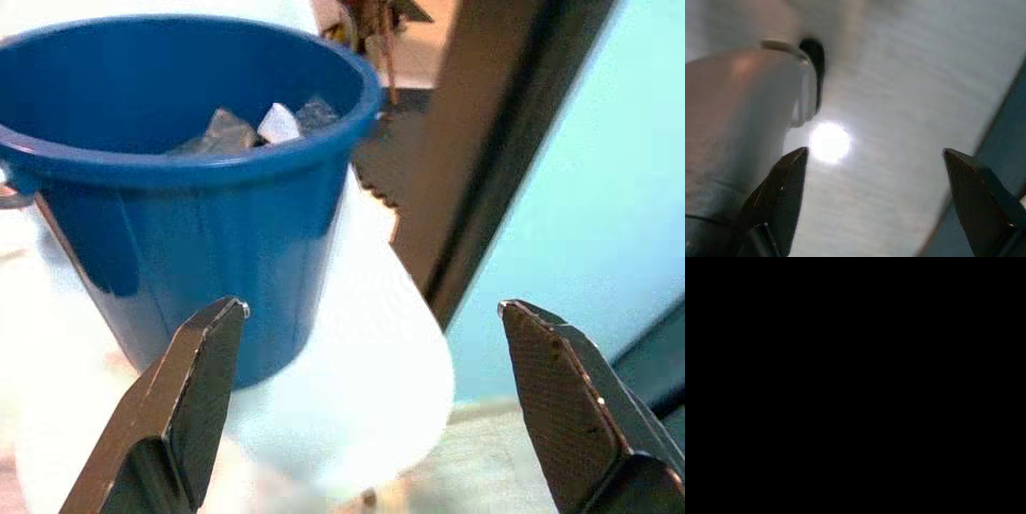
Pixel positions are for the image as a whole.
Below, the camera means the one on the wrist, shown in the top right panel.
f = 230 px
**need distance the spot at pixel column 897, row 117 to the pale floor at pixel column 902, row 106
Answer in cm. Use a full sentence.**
The spot at pixel column 897, row 117 and the pale floor at pixel column 902, row 106 are 3.1 centimeters apart.

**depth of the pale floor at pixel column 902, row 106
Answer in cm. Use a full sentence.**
The camera is separated from the pale floor at pixel column 902, row 106 by 59.1 centimeters.

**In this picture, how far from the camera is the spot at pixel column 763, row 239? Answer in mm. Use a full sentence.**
The spot at pixel column 763, row 239 has a depth from the camera of 69 millimeters.

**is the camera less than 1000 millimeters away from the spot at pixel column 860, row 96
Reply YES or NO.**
YES

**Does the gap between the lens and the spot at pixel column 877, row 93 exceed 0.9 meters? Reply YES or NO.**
NO

